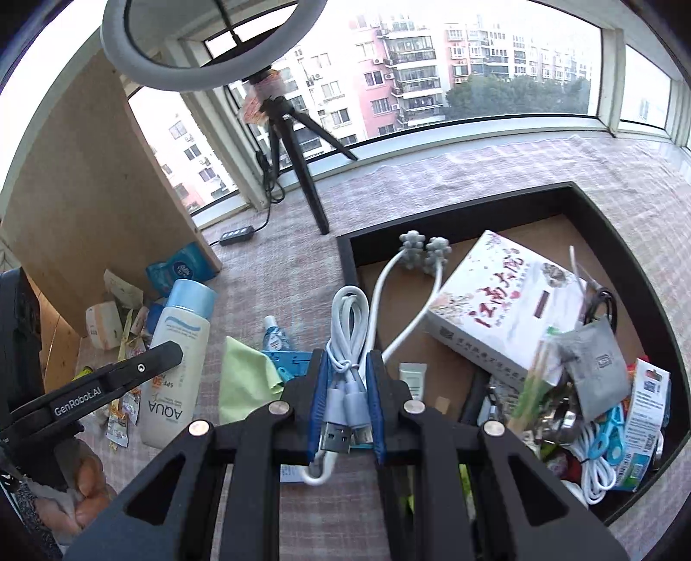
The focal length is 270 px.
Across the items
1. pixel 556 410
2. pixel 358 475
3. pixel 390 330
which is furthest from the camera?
pixel 390 330

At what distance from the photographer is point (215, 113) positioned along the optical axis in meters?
0.284

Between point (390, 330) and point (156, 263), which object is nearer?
point (390, 330)

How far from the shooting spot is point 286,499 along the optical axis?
184mm

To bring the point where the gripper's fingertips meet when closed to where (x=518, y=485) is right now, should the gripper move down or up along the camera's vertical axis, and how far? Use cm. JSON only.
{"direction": "down", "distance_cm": 1.8}

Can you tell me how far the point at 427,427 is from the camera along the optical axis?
0.067 meters

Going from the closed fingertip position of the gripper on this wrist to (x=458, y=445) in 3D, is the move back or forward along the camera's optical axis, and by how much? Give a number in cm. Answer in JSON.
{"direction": "back", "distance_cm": 6.5}

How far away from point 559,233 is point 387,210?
0.235m

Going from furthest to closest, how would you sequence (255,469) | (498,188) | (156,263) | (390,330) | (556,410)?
(156,263) > (498,188) > (390,330) > (556,410) > (255,469)

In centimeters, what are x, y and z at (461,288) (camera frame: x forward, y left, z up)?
(20.2, -9.3, -0.1)

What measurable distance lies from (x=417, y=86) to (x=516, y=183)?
0.231 meters

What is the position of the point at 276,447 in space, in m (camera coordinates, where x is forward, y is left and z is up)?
(0.064, 0.020, -0.046)

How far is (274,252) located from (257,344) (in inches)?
5.44

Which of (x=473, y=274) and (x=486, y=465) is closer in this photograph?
(x=486, y=465)

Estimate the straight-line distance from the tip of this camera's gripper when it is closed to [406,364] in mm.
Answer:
116

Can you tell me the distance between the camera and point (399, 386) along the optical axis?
0.093 m

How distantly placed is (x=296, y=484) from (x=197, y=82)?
1.354 ft

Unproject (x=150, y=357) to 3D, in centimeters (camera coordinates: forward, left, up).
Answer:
(13.8, 13.2, -4.7)

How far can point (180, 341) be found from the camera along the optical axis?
16.9cm

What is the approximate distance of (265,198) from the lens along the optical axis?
1.402ft

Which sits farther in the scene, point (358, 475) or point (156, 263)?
point (156, 263)

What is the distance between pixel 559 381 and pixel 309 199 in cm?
33.0

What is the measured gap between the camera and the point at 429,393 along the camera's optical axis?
0.678 feet

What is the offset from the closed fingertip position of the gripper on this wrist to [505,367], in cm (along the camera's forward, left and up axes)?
(3.4, -11.6, -2.3)

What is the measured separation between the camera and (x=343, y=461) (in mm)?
196

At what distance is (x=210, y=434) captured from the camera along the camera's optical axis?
0.062 m

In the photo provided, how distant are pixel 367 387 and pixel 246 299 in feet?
0.870
